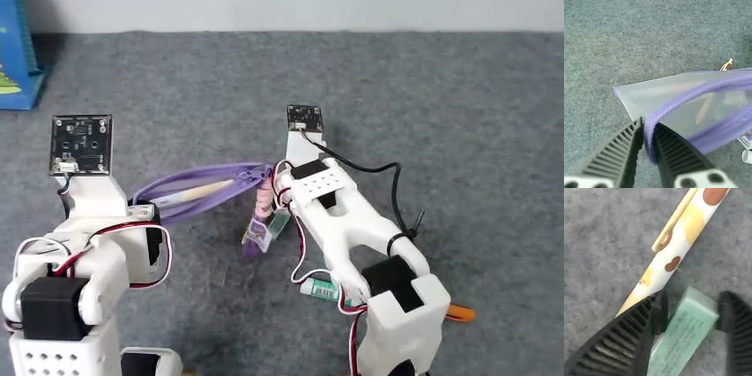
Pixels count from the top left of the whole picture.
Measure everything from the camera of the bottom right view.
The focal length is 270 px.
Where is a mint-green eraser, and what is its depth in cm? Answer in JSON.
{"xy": [679, 342], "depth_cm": 11.7}
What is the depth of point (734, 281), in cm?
12.2
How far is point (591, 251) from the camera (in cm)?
12.9
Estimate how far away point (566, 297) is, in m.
0.133
